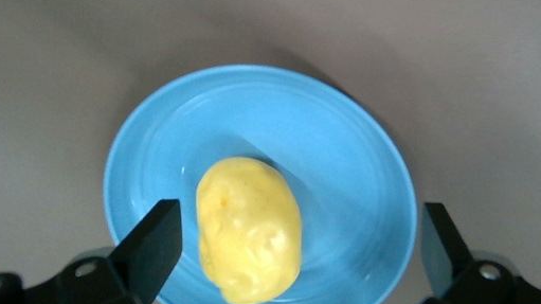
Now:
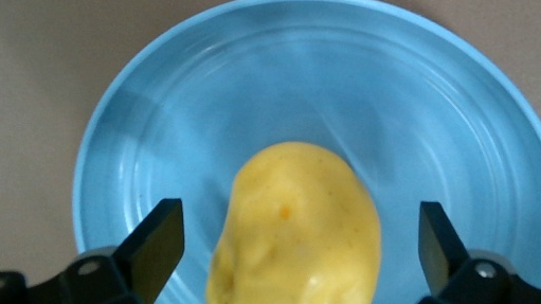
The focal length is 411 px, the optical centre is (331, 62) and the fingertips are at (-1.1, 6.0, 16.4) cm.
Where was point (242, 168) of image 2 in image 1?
[204, 176]
